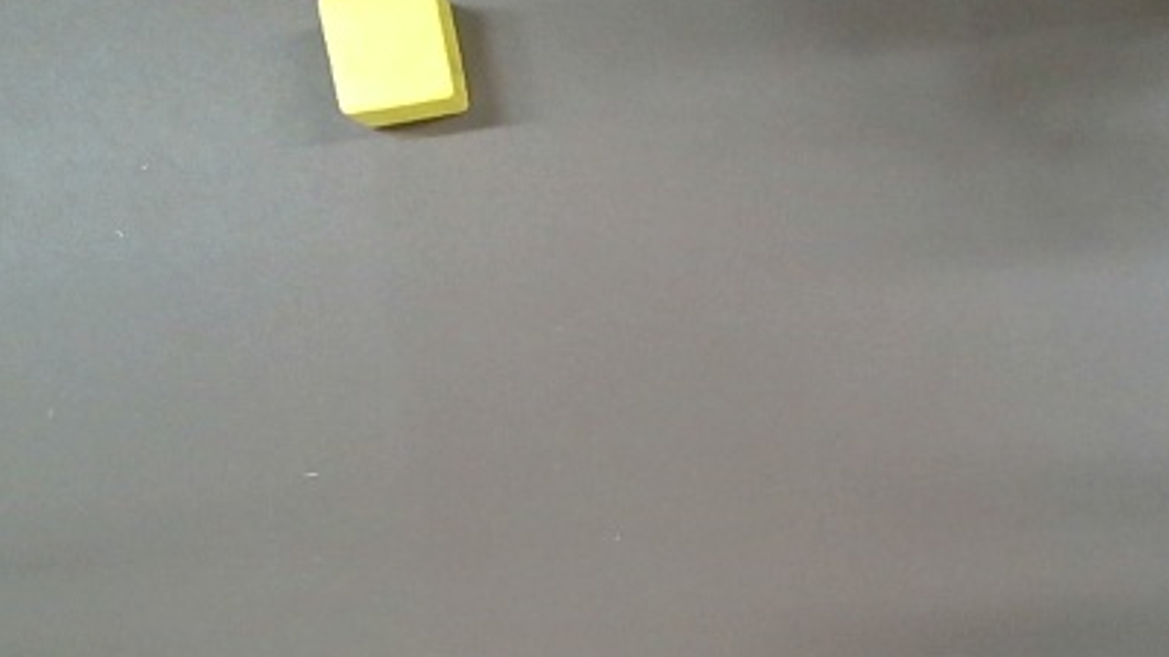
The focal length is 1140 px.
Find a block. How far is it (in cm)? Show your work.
Position in the image: (390, 56)
Edge pixels: (327, 66), (459, 42)
Size in the image = sqrt((459 - 327)^2 + (66 - 42)^2) = 134 px
True size: about 5.6 cm
Depth = focal length * true size / size in the image = 1140 * 5.6 / 134 = 47.6 cm
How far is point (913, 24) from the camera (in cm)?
51.5
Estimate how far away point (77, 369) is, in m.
0.550
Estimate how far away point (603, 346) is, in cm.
54.6
